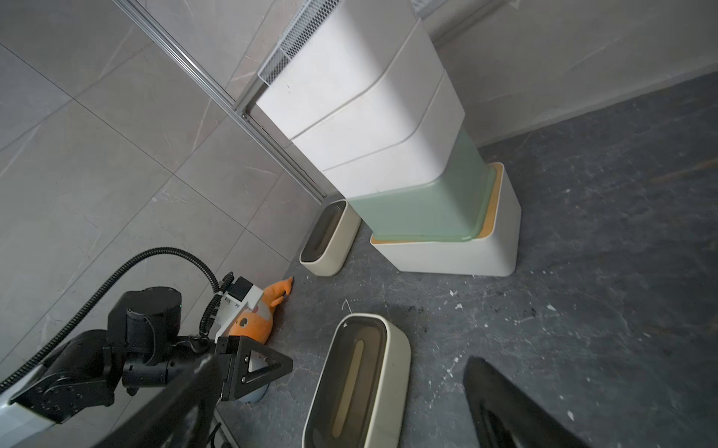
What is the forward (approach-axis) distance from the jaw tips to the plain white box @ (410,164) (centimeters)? 21.1 cm
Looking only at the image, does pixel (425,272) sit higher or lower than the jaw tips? higher
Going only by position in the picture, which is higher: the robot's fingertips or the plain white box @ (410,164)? the plain white box @ (410,164)
